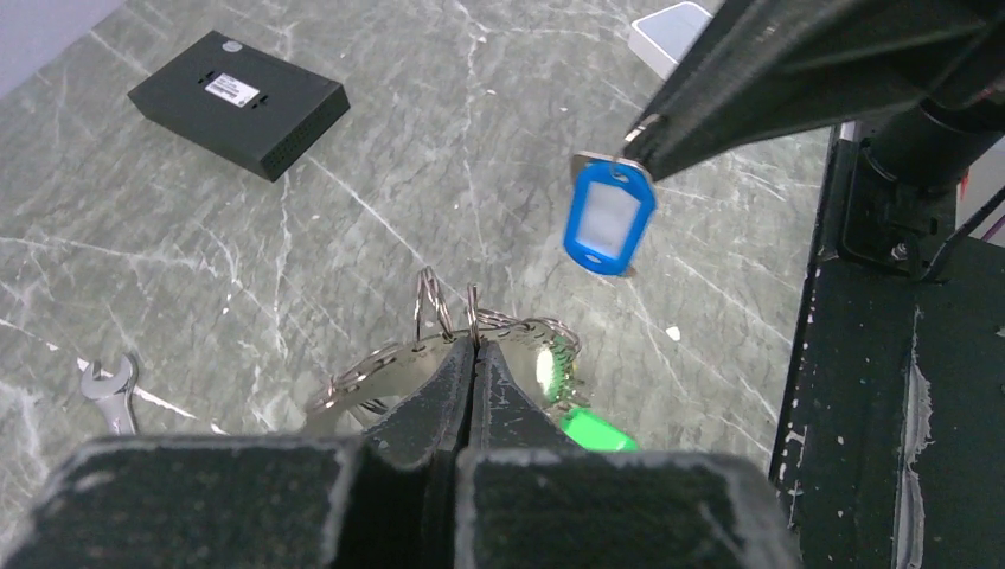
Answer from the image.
Q1. Suppose the image is cut down the middle and the two halves trade places. Would the silver wrench near (x=106, y=390) then sit in the right-hand half?
A1. Yes

Q2. If this photo were flipped top to bottom, would the silver wrench near (x=106, y=390) appear to the left or right of the blue-tagged key near (x=612, y=183)?
A2. Left

Q3. At the same range, which of the blue-tagged key near (x=612, y=183) or the black box near (x=249, y=106) would return more points to a depth camera?
A3. The black box

Q4. If pixel rows were numbered from the bottom of the photo upward, which of the blue-tagged key near (x=612, y=183) or the silver wrench near (x=106, y=390) would sit on a lower-numbered row?
A4. The silver wrench

Q5. If two balls were rolled at equal speed straight from the camera, one to the silver wrench near (x=106, y=390) and one to the blue-tagged key near (x=612, y=183), which object would be hit first, the silver wrench near (x=106, y=390) or the blue-tagged key near (x=612, y=183)?
A5. The blue-tagged key

